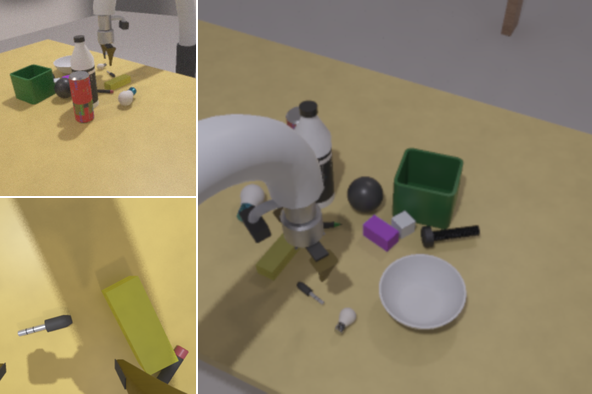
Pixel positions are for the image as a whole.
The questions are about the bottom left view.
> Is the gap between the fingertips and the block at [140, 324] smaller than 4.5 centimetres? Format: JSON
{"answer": false}
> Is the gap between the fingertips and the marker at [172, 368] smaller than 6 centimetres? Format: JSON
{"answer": false}
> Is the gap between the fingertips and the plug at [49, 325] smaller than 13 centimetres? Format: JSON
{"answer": true}
